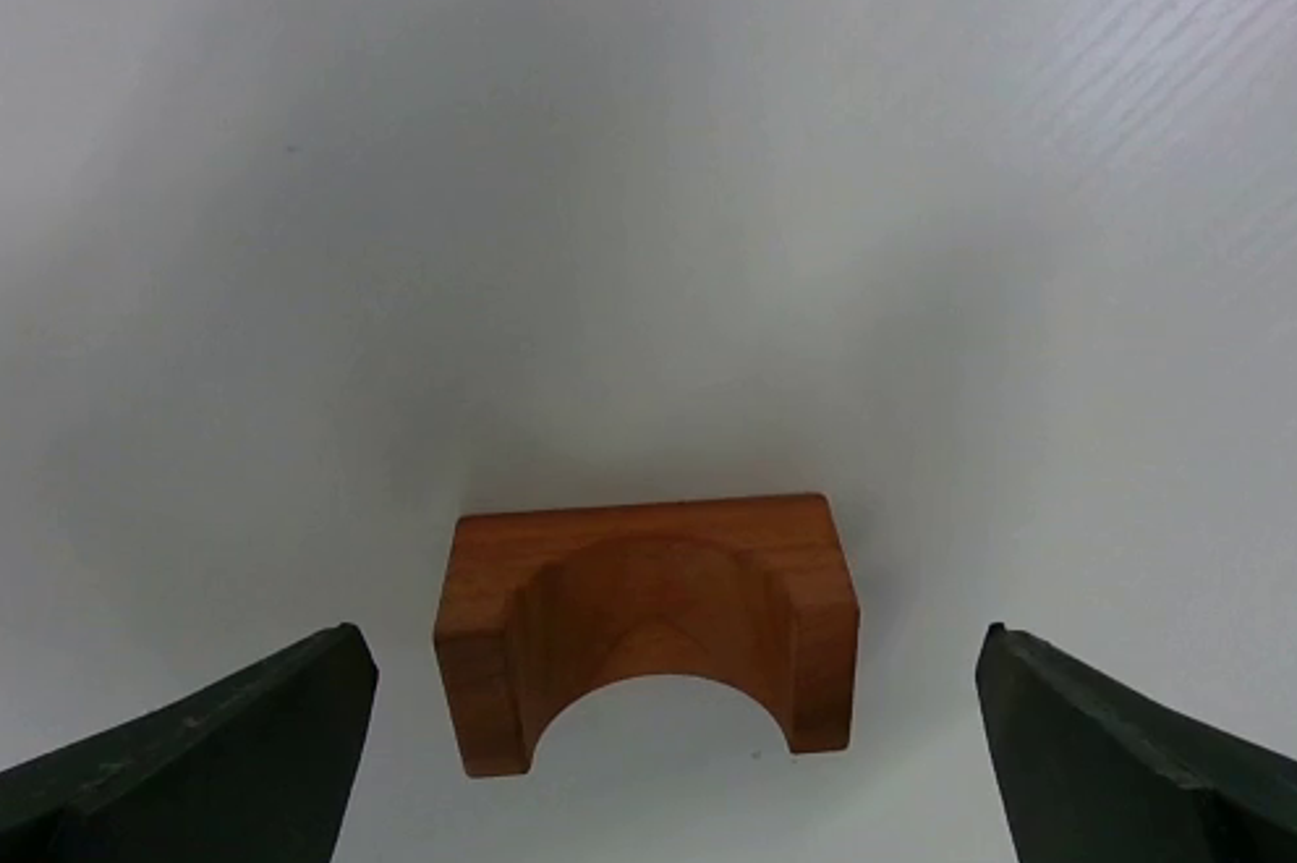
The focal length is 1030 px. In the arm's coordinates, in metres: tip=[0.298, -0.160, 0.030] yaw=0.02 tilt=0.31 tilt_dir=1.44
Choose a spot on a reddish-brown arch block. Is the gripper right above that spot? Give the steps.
Reddish-brown arch block: at (563, 602)
Spot straight below the gripper: (667, 585)
Offset right in the image ≈ -0.016 m
Offset up in the image ≈ 0.001 m
Image right, in the arm's axes = (cos(yaw), sin(yaw)) = (cos(0.02), sin(0.02)) = (1.000, 0.020)
Image up, in the arm's axes = (-sin(yaw), cos(yaw)) = (-0.020, 1.000)
Move = offset right · image right + offset up · image up = -0.016 · (1.000, 0.020) + 0.001 · (-0.020, 1.000) = (-0.016, 0.001) m
Target = tip + move = (0.298, -0.160) + (-0.016, 0.001) = (0.282, -0.159) m
Distance to move = √((-0.016)² + 0.001²) = 0.016 m
Lined up (within 0.02 m)? 0.016 < 0.02, so yes
